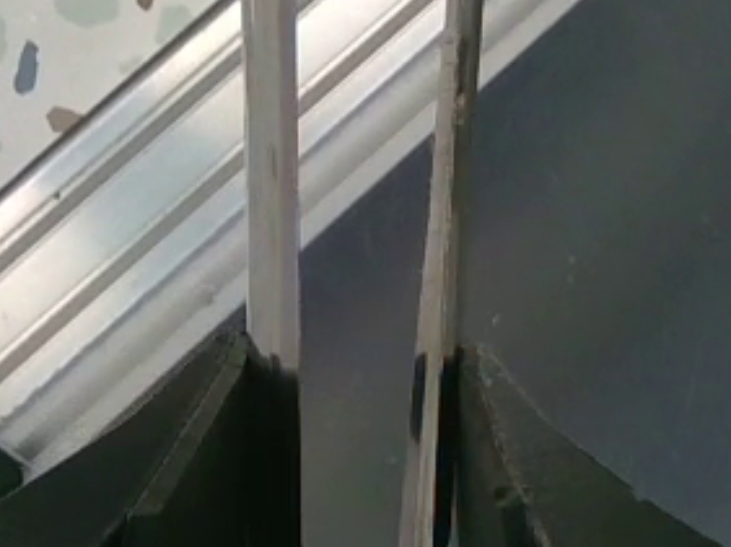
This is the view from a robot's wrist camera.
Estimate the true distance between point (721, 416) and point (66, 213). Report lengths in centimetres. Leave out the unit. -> 35.2
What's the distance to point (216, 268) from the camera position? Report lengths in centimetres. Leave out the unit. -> 36.3
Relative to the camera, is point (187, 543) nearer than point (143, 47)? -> yep
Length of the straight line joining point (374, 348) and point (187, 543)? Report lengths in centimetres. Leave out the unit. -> 31.8
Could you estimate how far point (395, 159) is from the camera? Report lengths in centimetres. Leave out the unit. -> 37.3
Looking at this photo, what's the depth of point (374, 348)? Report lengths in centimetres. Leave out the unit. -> 40.6
